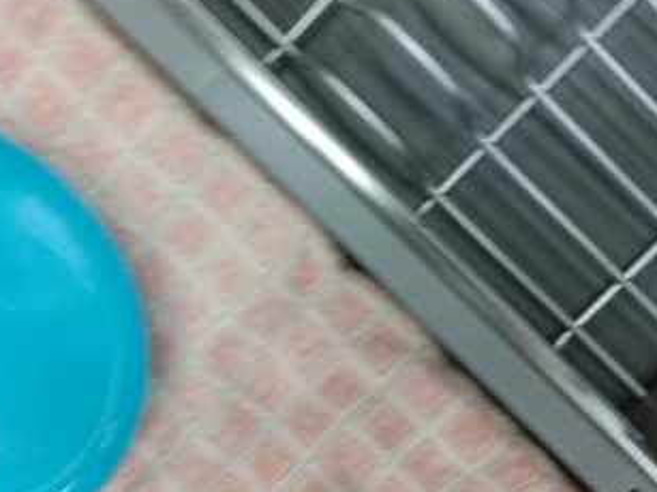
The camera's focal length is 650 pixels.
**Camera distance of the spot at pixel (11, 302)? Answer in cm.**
24.7

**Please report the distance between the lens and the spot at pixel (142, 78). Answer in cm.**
23.1

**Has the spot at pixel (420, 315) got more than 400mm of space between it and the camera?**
No.

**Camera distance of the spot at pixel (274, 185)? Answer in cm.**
23.5

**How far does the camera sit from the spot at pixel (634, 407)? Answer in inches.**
11.4

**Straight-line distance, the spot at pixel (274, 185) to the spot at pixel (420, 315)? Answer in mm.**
69

